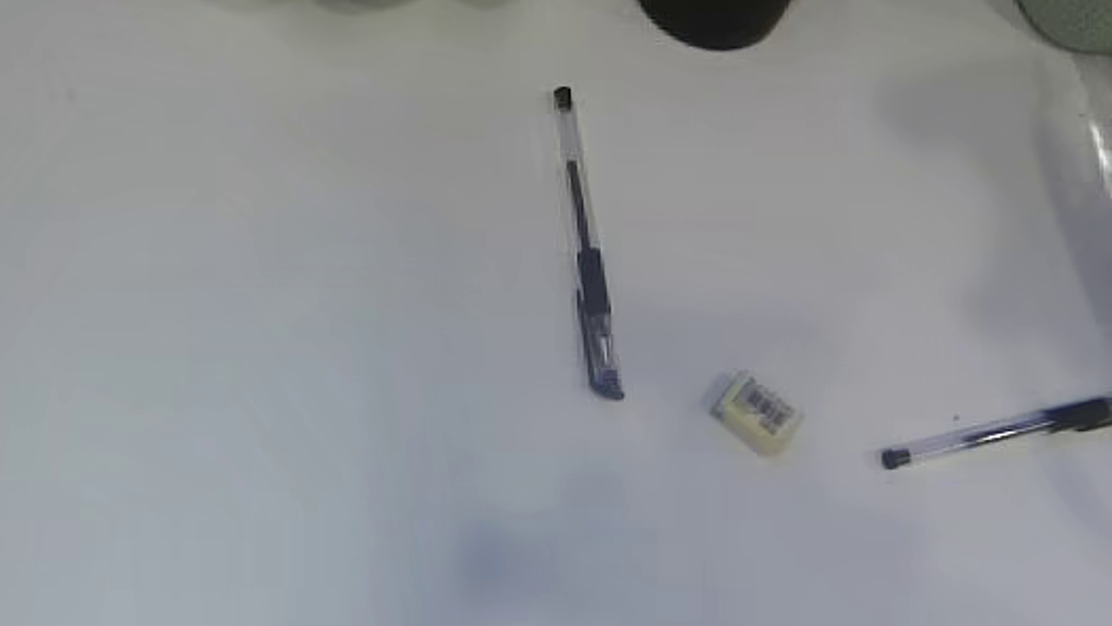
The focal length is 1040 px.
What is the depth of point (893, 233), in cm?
48.5
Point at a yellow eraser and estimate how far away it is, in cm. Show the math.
Position in the image: (751, 411)
Opposite edges: (725, 391), (789, 440)
Size in the image = √((789 - 725)² + (440 - 391)²) = 81 px
Real size ≈ 3.3 cm
Depth = focal length × real size / size in the image = 1040 × 3.3 / 81 = 42.4 cm
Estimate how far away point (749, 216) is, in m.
0.473
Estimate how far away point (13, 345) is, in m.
0.390
